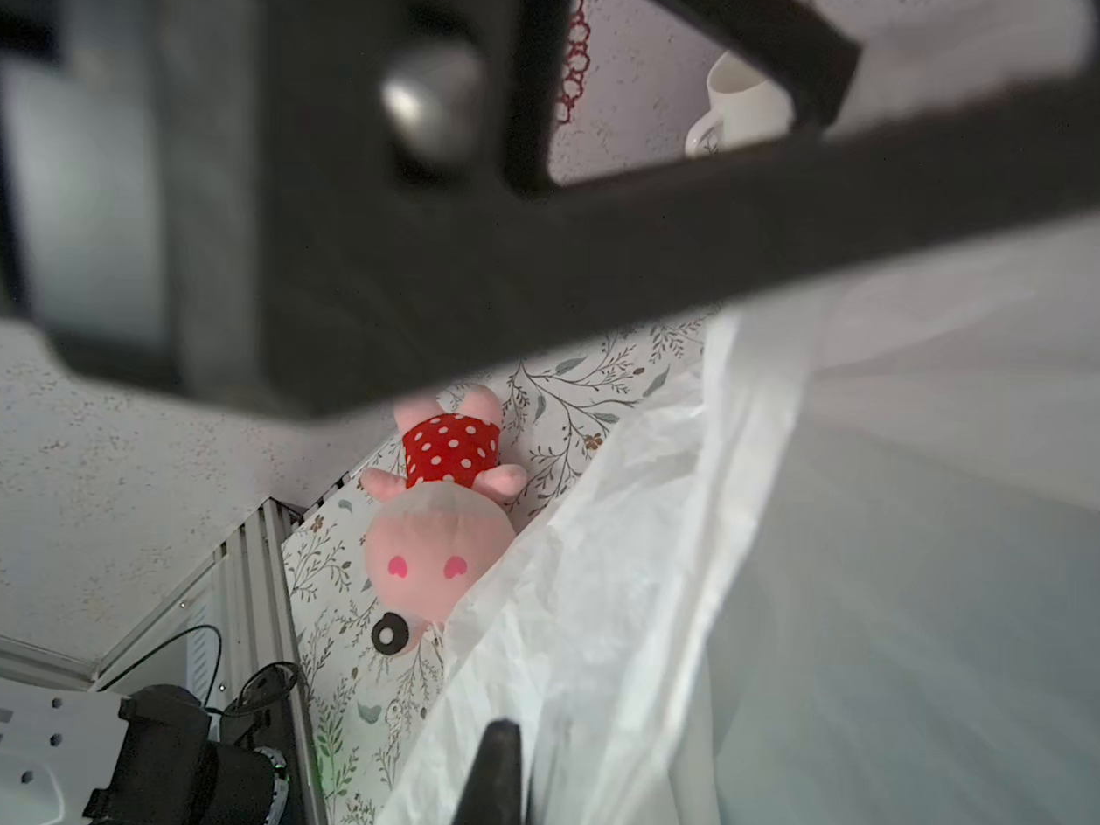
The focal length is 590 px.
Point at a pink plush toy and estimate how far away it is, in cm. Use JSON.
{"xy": [438, 537], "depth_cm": 39.7}
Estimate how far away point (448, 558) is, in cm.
39.3
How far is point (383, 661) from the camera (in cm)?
46.6
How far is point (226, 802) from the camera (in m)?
0.391
